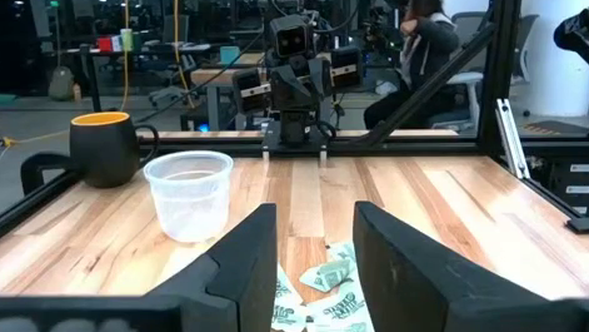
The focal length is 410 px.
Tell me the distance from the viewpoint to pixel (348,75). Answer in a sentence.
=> From the lens, pixel (348,75) is about 0.599 m away.
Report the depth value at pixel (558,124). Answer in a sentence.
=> The camera sees pixel (558,124) at a depth of 4.137 m.
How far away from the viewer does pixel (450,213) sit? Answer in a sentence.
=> Pixel (450,213) sits 0.553 m from the camera.
